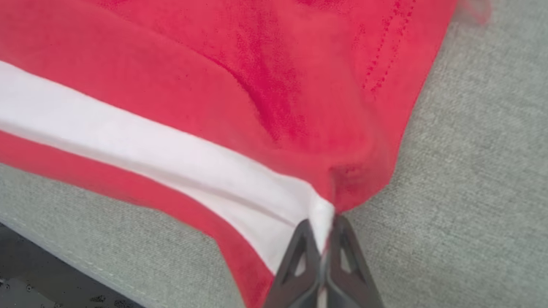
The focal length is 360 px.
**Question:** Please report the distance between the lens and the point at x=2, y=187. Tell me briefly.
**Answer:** Looks like 192 millimeters.

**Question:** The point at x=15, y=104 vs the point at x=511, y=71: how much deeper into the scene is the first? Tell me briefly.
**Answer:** Approximately 50 millimeters.

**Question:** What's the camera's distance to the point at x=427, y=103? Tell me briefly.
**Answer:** Close to 123 millimeters.

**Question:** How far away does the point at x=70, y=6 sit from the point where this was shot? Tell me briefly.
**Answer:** 164 millimeters, roughly.

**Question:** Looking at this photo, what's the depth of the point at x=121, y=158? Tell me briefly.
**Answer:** About 150 millimeters.

